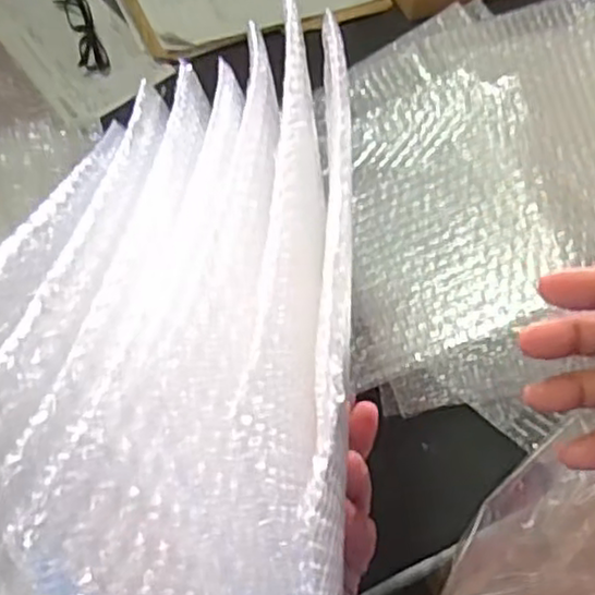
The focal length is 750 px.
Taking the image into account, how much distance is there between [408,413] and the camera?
0.626 m

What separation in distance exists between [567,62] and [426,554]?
1.579 ft

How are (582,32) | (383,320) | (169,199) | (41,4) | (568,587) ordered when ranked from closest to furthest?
1. (169,199)
2. (568,587)
3. (383,320)
4. (582,32)
5. (41,4)

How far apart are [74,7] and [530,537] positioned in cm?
72.4

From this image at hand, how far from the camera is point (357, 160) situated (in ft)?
2.399

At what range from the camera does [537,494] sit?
0.608 metres

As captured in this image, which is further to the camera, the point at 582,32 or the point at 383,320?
the point at 582,32

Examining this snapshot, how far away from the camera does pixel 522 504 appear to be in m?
0.604

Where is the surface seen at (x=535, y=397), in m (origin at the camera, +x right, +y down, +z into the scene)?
(0.097, 0.040, 0.309)

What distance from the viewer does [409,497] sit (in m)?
0.628

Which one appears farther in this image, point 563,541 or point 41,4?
point 41,4

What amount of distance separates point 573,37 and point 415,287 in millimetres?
317

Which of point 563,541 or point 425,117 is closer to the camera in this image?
point 563,541

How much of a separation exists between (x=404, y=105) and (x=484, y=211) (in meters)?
0.149

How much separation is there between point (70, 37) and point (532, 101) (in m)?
0.508

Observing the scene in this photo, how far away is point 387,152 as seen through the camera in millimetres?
723

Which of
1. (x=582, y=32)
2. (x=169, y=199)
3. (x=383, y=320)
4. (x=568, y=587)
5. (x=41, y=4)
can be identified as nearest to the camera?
(x=169, y=199)

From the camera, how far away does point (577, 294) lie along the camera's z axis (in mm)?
287

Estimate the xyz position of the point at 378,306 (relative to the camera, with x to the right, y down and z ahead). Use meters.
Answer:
(0.072, 0.008, 0.667)

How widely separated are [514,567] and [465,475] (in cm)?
7.7

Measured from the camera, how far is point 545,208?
659mm

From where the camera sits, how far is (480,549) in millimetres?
611

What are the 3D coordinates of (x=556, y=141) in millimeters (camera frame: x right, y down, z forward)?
(243, -147, 695)
